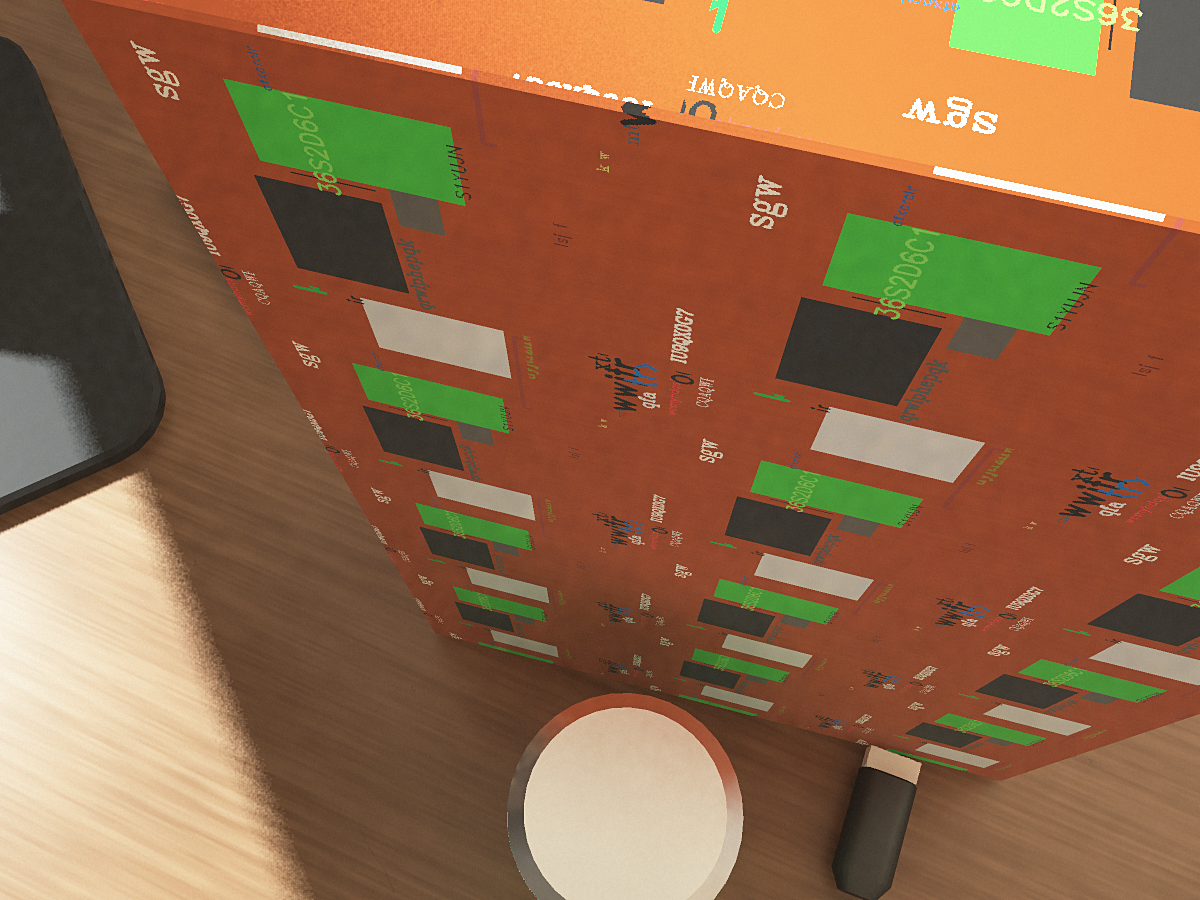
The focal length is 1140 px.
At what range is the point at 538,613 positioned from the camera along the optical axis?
0.332 metres

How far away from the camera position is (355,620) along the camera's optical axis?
404 mm

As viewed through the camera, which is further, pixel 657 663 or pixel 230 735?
pixel 230 735

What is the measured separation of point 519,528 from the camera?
26.0cm

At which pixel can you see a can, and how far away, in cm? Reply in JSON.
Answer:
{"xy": [624, 804], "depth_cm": 25.2}

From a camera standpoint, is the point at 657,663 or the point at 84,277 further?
the point at 84,277

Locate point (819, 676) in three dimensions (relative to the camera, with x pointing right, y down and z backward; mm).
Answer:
(61, 63, -314)

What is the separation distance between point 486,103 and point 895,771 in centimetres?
31.0

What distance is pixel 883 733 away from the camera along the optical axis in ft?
1.185

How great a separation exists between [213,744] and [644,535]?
22.0cm

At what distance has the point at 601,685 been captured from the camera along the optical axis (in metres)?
0.395

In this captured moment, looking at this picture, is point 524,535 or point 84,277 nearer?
point 524,535

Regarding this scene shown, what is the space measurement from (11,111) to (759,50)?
1.493 ft

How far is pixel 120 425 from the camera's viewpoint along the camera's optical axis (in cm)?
42.2

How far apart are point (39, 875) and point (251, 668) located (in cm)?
9.2

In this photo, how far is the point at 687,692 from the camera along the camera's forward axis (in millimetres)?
382

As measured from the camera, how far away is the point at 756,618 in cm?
27.7

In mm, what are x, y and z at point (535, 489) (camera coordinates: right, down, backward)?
(-13, 8, -232)
